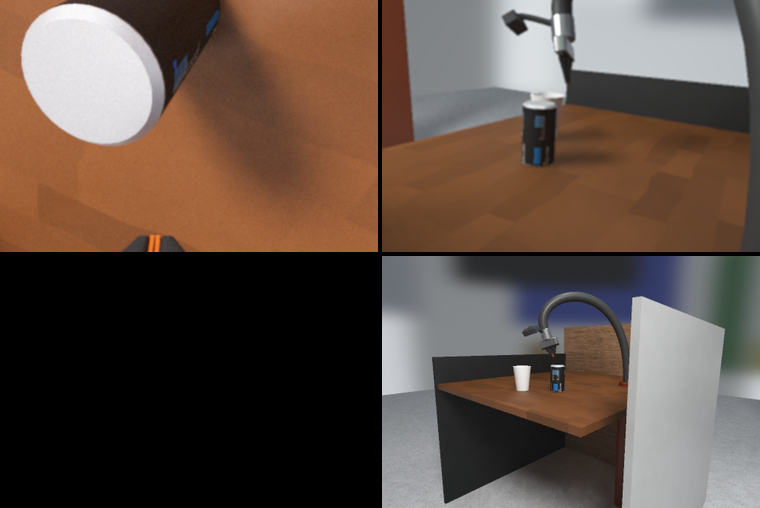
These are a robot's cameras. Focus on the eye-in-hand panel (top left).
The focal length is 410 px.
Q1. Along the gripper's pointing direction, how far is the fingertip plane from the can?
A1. 2.9 centimeters from the fingertips.

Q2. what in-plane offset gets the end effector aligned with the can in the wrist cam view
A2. It needs 1.3 centimeters left and 6.9 centimeters up.

